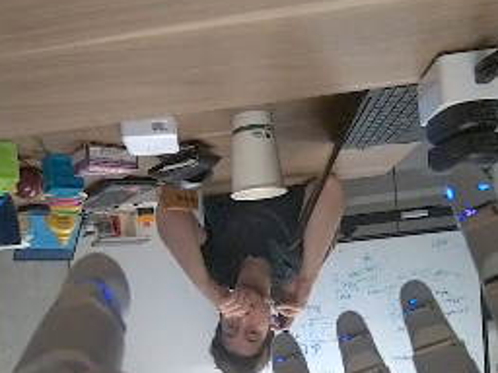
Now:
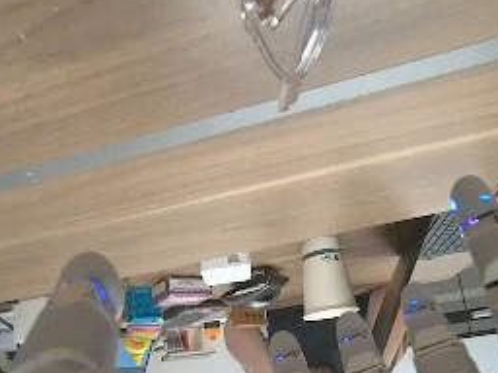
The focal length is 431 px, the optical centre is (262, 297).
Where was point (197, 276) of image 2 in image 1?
[120, 145]
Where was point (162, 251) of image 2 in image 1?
[74, 104]
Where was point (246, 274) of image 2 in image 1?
[173, 146]
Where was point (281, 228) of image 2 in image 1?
[205, 87]
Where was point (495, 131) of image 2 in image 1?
out of view
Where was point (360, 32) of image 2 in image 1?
out of view
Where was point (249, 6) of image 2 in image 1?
out of view
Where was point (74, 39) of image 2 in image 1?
out of view
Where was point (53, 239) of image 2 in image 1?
out of view
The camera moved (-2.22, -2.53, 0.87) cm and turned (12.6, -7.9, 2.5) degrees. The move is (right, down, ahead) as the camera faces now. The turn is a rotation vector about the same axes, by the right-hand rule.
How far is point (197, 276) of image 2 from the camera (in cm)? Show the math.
Match in image 1: (120, 145)
Lens distortion: small, but non-square pixels can throw off triangulation
Estimated depth ≈ 77.7 cm
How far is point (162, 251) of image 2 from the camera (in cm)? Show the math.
Match in image 1: (74, 104)
Lens distortion: small, but non-square pixels can throw off triangulation
Estimated depth ≈ 49.6 cm
